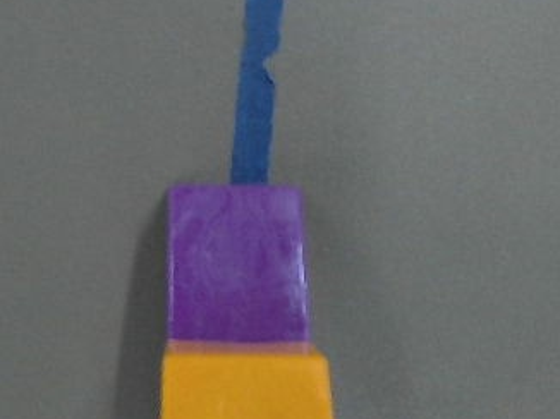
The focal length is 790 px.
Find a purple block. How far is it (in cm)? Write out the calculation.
Pixel: (237, 287)
Opposite edges: (169, 264), (303, 264)
Apparent size = 303 - 169 = 134 px
Physical size ≈ 3.1 cm
Depth = focal length × physical size / apparent size = 790 × 3.1 / 134 = 18.3 cm
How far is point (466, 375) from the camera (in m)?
0.204
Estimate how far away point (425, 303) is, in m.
0.204
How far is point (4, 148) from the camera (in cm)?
20.4
